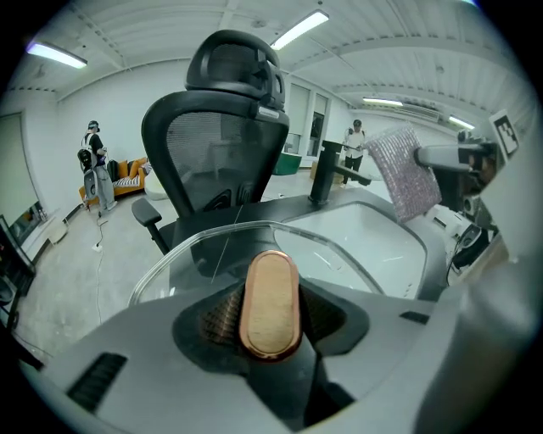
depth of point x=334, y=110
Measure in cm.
335.2 centimetres
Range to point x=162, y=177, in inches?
7.9 inches
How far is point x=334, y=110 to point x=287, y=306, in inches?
210.6 inches
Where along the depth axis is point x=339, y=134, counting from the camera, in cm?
392.0 centimetres
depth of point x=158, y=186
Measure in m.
1.737 metres
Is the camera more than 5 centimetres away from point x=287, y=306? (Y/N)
Y
